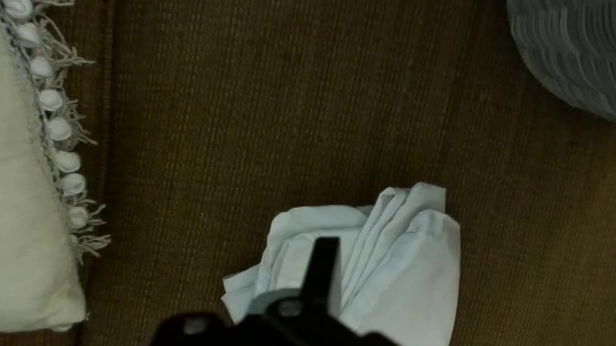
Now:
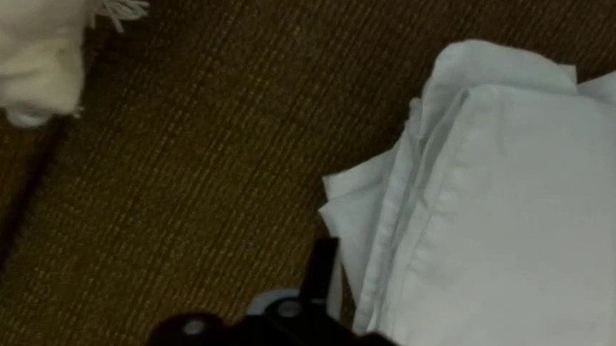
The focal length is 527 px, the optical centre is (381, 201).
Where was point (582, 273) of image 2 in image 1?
[421, 312]
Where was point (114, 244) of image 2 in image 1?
out of view
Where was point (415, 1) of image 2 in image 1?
[269, 175]
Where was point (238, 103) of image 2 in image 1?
[181, 266]
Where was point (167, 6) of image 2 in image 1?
[123, 221]
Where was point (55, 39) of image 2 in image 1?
[64, 285]
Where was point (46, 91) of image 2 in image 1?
[67, 315]
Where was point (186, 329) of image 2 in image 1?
on the gripper
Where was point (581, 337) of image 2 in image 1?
out of view
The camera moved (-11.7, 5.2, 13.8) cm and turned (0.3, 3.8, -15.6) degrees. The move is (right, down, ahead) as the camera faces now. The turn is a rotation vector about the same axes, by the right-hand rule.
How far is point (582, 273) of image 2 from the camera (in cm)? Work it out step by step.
Same point in image 1: (421, 312)
Lens distortion: small
Corrected for the turn = (421, 312) rotated by (-0.3, -3.8, 15.6) degrees = (355, 317)
Shift in x = 355 - 582 = -227 px
Pixels from centre = 355 - 381 = -26 px
Depth = (focal length * move right - pixels from centre * move ahead) / shift = (527 * (-11.7) - (-26) * 13.8) / (-227) = (-6165.9 - (-358.8)) / (-227) = -5807.1 / (-227) = 25.6 cm
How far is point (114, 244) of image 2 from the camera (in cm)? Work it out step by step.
Same point in image 1: out of view, so can't triangulate
Depth by eye: about 25.5 cm
